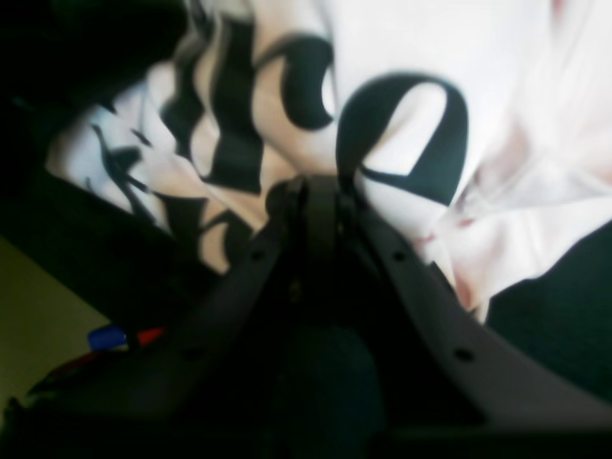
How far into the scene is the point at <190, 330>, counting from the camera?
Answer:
6.5 centimeters.
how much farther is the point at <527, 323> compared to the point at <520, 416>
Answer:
8.5 centimeters.
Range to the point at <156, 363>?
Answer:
5.7 centimeters.
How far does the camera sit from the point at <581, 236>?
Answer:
11.2 centimeters.
